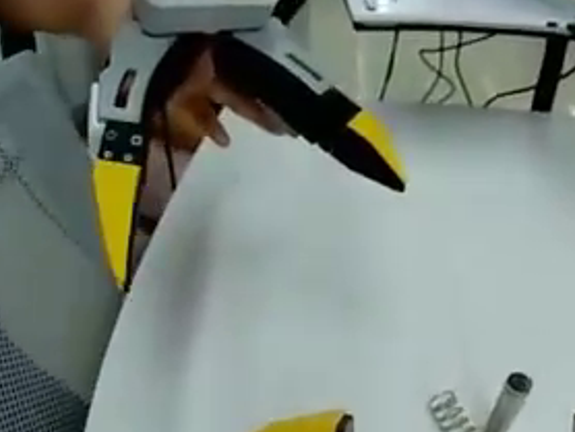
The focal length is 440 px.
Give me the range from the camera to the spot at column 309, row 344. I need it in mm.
248 mm
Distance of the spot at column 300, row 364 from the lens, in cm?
23.6 cm
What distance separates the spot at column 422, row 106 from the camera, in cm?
52.3 cm
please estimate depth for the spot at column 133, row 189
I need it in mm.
174 mm
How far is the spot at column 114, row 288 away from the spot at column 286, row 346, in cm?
13.5 cm
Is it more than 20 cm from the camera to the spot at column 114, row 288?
Yes
